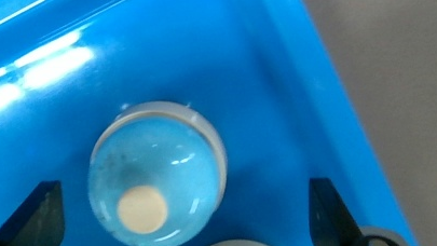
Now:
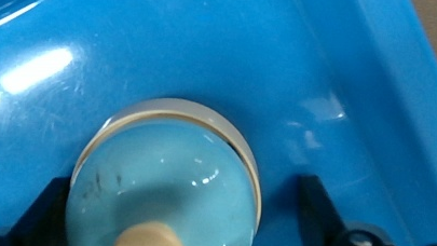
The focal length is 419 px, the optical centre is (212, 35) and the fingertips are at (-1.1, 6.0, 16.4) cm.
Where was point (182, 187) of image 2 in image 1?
[166, 164]
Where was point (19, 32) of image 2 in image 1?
[54, 55]
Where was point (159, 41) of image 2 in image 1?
[154, 59]
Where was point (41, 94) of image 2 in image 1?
[70, 97]
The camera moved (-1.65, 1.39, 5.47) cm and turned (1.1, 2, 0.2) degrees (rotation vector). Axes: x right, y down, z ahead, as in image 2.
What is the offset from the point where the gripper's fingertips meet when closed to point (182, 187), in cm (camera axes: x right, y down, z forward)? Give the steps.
Match in image 1: (166, 164)
Lens distortion: small
Corrected for the turn = (166, 164) rotated by (-1.1, -2, -0.2) degrees = (151, 174)
Disparity in x = 151 - 182 = -31 px
Pixels from centre = 151 - 212 = -61 px
Depth = (focal length · move right - pixels from centre · move ahead) / disparity = (419 · (-1.65) - (-61) · 5.47) / (-31) = (-691.35 - (-333.67)) / (-31) = -357.68 / (-31) = 11.5 cm
Right of the camera = (x - centre x) · depth / focal length = (182 - 212) · 11.5 / 419 = -0.8 cm
Down from the camera = (y - centre y) · depth / focal length = (187 - 35) · 11.5 / 419 = 4.2 cm
Offset = (right, down, depth) - fingertips = (-0.8, 4.2, 11.5) - (-1.1, 6.0, 16.4) = (0.3, -1.8, -4.9) cm
Between the fingers? no
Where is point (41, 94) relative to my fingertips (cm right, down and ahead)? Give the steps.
Match in image 1: (70, 97)
Lens distortion: small
Corrected for the turn = (70, 97) rotated by (-1.1, -2, -0.2) degrees = (53, 107)
Disparity in y = 107 - 94 = 13 px
Pixels from centre = 107 - 35 = 72 px
Depth = (focal length · move down - pixels from centre · move ahead) / disparity = (419 · 1.39 - 72 · 5.47) / 13 = (582.41 - 393.84) / 13 = 188.57 / 13 = 14.5 cm
Right of the camera = (x - centre x) · depth / focal length = (41 - 212) · 14.5 / 419 = -5.9 cm
Down from the camera = (y - centre y) · depth / focal length = (94 - 35) · 14.5 / 419 = 2.0 cm
Offset = (right, down, depth) - fingertips = (-5.9, 2.0, 14.5) - (-1.1, 6.0, 16.4) = (-4.8, -4.0, -1.9) cm
Between the fingers? no
